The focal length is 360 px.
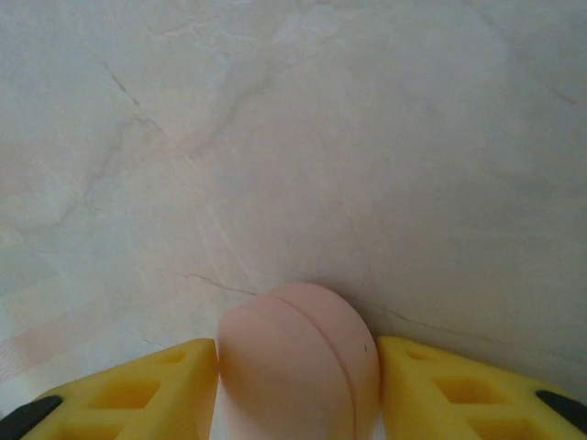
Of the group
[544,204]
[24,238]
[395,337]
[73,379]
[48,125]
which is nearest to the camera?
[544,204]

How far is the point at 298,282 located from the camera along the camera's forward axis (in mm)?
104

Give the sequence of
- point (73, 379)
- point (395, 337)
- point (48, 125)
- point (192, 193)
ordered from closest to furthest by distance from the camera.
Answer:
point (395, 337)
point (192, 193)
point (48, 125)
point (73, 379)

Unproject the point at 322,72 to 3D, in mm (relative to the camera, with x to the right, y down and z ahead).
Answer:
(8, -34, 82)

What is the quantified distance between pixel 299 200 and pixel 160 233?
70 millimetres

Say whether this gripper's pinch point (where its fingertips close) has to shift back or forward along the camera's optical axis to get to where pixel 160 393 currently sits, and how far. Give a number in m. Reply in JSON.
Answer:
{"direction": "back", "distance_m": 0.029}

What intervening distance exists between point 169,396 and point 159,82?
0.10m

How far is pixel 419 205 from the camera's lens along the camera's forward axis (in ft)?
0.25

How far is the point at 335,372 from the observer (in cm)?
7.5

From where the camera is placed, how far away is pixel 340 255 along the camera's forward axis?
0.09m

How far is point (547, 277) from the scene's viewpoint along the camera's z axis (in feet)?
0.22

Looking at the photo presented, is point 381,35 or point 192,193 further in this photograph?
point 192,193

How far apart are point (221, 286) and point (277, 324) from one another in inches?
1.90

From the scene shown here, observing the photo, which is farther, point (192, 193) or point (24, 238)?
point (24, 238)

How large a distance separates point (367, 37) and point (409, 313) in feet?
0.20

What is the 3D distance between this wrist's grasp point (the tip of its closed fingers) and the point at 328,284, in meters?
0.02

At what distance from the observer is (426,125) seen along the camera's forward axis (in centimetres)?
7.2

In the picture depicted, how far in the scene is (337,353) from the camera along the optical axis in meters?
0.08

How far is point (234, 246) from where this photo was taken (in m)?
0.12

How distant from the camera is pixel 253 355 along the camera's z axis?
0.278 feet

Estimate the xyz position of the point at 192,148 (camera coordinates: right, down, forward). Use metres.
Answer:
(-0.031, -0.023, 0.115)

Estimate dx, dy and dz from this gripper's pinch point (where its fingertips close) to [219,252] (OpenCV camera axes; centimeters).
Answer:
(-2.5, -2.5, 2.8)

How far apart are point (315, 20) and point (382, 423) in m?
0.10

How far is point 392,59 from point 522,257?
0.05 metres

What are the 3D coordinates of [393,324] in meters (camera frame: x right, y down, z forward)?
(0.026, 0.025, 0.089)

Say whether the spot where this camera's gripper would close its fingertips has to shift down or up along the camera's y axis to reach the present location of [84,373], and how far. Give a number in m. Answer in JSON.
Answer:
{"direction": "down", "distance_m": 0.069}

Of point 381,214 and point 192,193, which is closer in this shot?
point 381,214
